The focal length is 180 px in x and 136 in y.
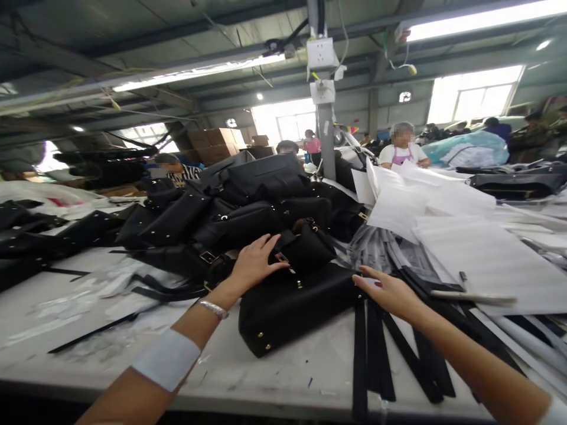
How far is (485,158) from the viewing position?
1.385 m

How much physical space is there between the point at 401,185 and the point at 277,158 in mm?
523

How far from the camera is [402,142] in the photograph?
5.079ft

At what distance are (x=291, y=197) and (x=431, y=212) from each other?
0.516 m

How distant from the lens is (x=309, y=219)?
50.5 cm

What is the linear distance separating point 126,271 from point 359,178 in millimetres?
1003

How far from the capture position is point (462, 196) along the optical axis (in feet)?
2.085

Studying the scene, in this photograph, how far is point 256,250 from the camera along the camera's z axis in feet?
1.406

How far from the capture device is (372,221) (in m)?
0.574

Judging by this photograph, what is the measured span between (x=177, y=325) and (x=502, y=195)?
1.335m

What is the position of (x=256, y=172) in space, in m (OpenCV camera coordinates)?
(-0.090, -0.192, 0.675)

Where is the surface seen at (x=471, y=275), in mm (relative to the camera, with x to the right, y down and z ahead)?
(450, 199, 381)

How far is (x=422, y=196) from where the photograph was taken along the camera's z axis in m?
0.649

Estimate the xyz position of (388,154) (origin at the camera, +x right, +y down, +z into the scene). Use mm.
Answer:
(984, -717, 1596)

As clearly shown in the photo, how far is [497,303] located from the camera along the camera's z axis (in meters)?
0.316

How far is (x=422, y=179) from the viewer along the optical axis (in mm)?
747
